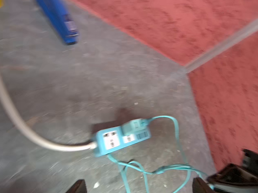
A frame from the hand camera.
How far should the end effector advance along its axis to be level with the power strip at (114, 140)? (in inches) No need to be exact. Write numbers in words.
seven inches

For the next grasp on the power strip at (114, 140), shift left or shift right?
left

